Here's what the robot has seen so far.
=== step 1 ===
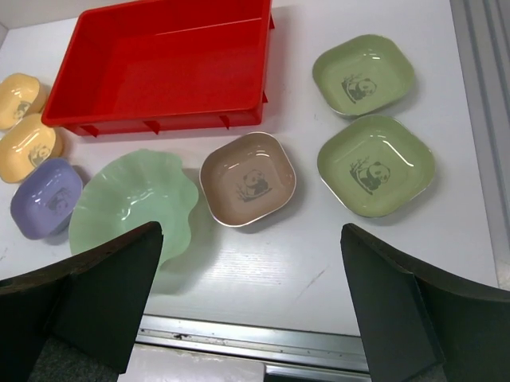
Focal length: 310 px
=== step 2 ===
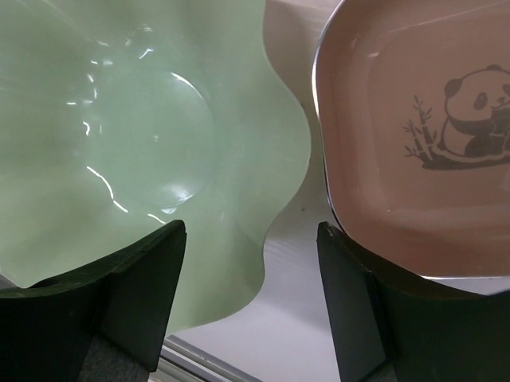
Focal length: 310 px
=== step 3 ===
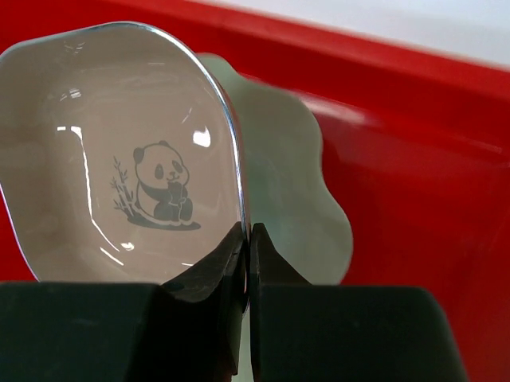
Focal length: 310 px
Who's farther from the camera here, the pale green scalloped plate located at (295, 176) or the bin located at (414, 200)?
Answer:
Seen from the camera, of the pale green scalloped plate located at (295, 176) and the bin located at (414, 200) the further one is the bin.
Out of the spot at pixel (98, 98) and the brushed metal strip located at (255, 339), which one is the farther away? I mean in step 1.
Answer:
Of the spot at pixel (98, 98) and the brushed metal strip located at (255, 339), the one sitting further away is the spot at pixel (98, 98).
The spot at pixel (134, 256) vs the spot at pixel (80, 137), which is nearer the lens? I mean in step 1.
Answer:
Between the spot at pixel (134, 256) and the spot at pixel (80, 137), the one closer to the camera is the spot at pixel (134, 256).
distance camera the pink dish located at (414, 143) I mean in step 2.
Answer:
The distance between the camera and the pink dish located at (414, 143) comes out to 16.7 cm.
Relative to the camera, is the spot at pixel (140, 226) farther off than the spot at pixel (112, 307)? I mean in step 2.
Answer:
Yes.
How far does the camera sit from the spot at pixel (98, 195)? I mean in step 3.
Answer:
The distance between the lens and the spot at pixel (98, 195) is 18.1 cm.
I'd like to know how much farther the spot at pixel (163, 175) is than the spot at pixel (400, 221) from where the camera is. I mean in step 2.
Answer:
The difference in camera distance, the spot at pixel (163, 175) minus the spot at pixel (400, 221), is 4.4 cm.
